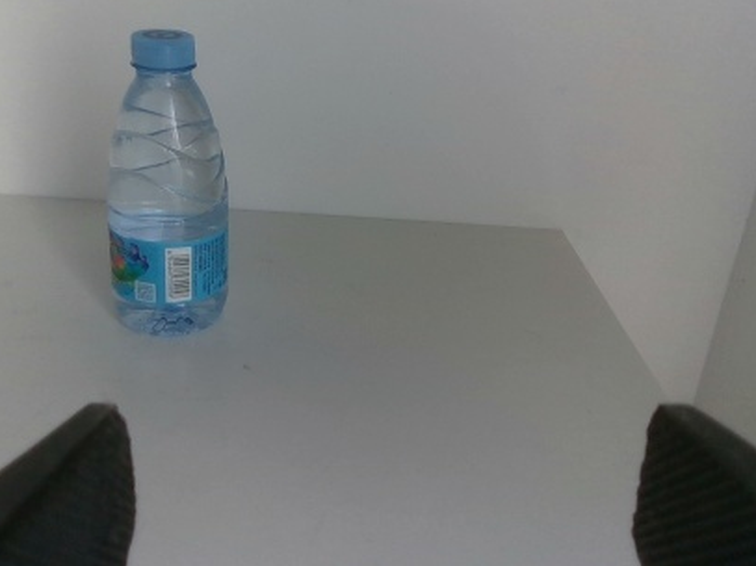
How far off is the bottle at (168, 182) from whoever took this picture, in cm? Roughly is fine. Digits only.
46

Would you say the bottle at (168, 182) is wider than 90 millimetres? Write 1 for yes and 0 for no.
0

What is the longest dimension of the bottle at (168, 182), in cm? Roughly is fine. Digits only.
17

